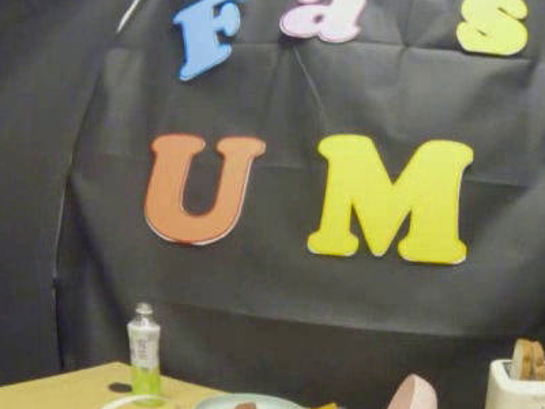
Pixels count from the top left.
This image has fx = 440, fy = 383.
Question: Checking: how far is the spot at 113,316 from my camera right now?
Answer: 107.0 cm

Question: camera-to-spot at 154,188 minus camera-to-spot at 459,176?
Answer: 22.2 cm

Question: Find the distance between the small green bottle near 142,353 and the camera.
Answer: 73.0 cm

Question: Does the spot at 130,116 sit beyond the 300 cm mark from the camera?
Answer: no

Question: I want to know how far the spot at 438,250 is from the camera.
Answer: 85.5 cm

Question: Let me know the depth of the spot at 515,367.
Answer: 55.0 cm

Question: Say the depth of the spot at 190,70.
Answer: 115.6 cm

